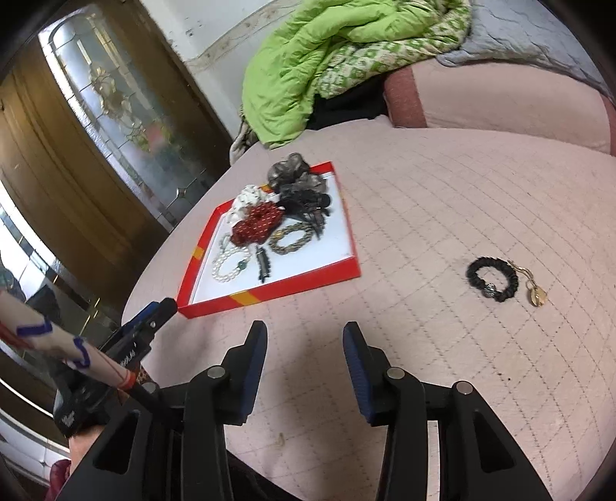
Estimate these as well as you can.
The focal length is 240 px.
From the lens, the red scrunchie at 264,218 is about 34.5 cm away.
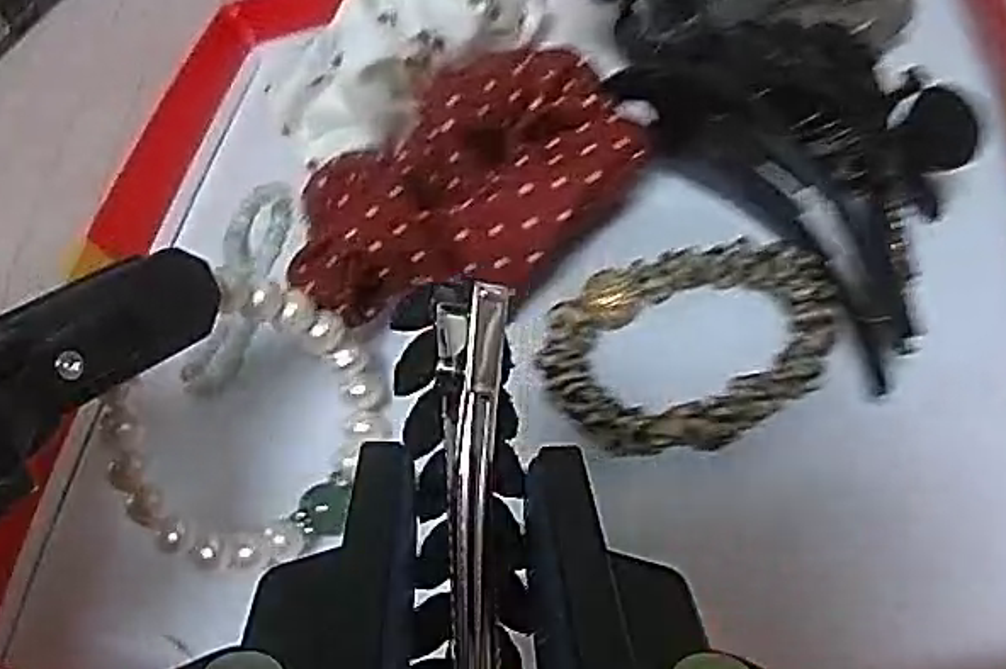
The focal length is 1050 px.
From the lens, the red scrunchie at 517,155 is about 24.7 cm away.
